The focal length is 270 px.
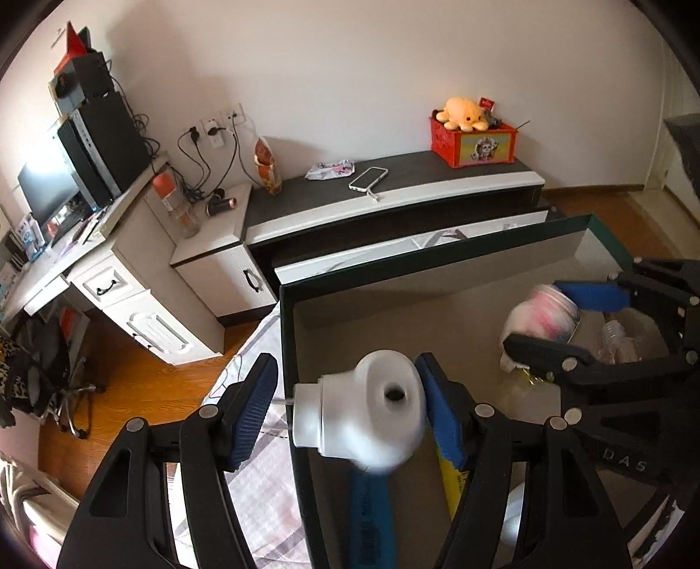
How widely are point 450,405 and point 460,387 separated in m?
0.012

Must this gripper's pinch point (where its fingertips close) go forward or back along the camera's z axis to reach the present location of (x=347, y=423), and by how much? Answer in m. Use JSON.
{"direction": "back", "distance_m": 0.043}

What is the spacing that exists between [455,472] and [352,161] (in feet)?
3.685

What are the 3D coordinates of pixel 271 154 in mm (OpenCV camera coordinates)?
(-276, -513, 923)

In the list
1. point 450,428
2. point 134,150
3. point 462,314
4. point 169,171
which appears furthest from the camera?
point 169,171

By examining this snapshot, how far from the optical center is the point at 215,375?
979 millimetres

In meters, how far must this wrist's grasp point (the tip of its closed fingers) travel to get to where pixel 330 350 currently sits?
0.055

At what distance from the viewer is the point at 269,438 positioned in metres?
0.157

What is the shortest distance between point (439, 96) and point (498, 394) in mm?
1144

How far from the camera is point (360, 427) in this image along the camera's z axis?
0.085m

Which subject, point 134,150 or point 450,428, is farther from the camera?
point 134,150

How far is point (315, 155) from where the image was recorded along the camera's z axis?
99.2 centimetres

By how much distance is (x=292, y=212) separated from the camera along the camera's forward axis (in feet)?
2.867

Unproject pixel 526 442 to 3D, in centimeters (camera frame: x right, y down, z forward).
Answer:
(5.7, 4.8, 5.9)

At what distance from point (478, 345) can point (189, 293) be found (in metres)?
0.996

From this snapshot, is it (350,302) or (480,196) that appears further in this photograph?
(480,196)

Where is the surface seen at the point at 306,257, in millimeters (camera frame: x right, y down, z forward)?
(-126, -105, 905)

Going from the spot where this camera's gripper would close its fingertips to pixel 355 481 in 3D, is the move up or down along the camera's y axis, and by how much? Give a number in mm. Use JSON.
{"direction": "down", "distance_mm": 73}

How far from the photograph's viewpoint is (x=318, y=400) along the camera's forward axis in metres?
0.096

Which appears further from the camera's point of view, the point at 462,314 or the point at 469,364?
the point at 462,314

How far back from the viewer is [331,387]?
98mm

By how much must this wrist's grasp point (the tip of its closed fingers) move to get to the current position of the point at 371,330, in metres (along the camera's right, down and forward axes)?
(0.020, -0.005, 0.059)

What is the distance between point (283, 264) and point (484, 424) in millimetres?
890

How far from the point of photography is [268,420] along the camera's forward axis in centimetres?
16.4

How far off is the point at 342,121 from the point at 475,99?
1.989ft

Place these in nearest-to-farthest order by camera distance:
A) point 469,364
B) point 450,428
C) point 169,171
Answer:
point 450,428 → point 469,364 → point 169,171

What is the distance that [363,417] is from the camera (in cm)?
8.7
